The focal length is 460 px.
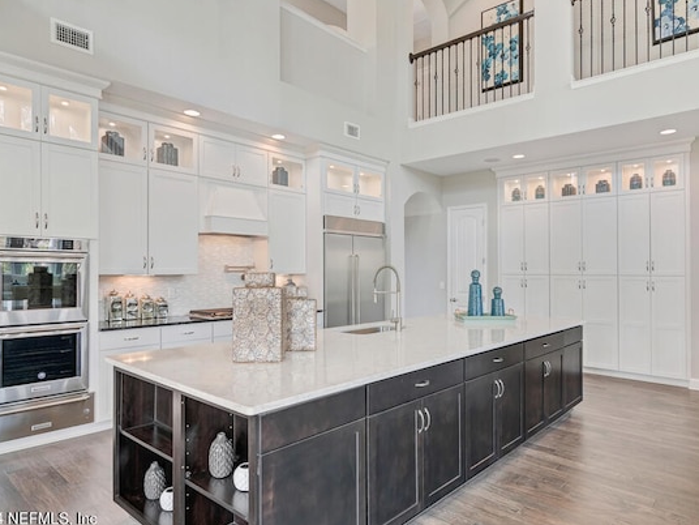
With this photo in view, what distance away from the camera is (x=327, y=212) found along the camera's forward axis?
5.90 meters

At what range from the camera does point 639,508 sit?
2582 mm

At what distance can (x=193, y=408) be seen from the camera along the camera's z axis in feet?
6.83

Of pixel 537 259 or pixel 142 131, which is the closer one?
pixel 142 131

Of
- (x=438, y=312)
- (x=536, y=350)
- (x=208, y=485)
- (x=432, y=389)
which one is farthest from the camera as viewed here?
(x=438, y=312)

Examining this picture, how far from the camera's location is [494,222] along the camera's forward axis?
7.08 meters

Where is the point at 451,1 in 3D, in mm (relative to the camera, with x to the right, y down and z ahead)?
(1765, -4465, 7868)

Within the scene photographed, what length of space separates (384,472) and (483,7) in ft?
25.2

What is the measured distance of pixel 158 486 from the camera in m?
2.38

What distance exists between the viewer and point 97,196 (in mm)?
4004

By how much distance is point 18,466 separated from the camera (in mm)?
3320

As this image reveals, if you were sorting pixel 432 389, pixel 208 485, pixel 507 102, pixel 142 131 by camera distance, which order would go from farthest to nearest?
pixel 507 102, pixel 142 131, pixel 432 389, pixel 208 485

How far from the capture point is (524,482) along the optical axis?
9.54 ft

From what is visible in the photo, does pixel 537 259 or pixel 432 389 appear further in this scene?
pixel 537 259

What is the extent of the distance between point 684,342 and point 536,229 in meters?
2.29

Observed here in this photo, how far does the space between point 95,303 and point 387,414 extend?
9.60 ft

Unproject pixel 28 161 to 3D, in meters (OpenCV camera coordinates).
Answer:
(-2.43, -0.77, 3.63)

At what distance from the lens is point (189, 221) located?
488 cm

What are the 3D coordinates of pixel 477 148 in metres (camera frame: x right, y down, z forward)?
(1.64, -1.45, 5.80)

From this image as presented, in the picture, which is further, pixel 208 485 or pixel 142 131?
pixel 142 131

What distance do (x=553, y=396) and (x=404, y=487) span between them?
6.79ft

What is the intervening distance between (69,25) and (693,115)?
18.3 feet

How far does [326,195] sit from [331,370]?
13.1ft
